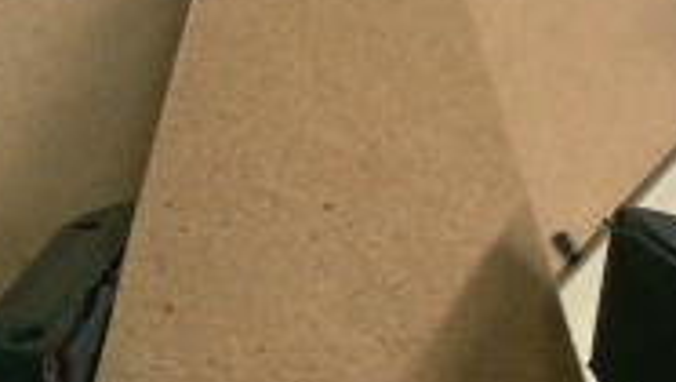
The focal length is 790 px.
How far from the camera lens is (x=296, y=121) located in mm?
105

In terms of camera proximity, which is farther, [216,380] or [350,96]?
[350,96]

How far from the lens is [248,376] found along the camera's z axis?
3.21 inches

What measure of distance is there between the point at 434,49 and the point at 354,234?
0.155 ft

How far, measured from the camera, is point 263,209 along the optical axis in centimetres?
9.5

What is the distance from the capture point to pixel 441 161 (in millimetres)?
109

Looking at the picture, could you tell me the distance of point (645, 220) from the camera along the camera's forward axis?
9.2 cm

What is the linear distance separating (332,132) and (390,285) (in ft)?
0.078

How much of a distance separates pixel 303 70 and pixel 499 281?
41 millimetres

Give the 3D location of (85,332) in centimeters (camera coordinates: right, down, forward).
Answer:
(-2.5, 1.4, 7.6)

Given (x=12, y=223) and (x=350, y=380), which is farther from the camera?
(x=12, y=223)

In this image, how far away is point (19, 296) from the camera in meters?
0.077

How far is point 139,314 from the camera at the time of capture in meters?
0.083

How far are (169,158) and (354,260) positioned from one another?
0.026 metres

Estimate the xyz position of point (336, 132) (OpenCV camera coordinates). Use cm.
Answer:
(0.0, -0.8, 10.6)

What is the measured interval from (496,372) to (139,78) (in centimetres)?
7.5

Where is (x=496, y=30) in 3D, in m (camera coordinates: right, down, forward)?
(0.036, -0.036, 0.183)

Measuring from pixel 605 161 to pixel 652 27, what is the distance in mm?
49

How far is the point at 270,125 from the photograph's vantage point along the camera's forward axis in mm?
103

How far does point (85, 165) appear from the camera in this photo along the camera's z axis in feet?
0.383

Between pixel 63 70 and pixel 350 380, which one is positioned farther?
pixel 63 70
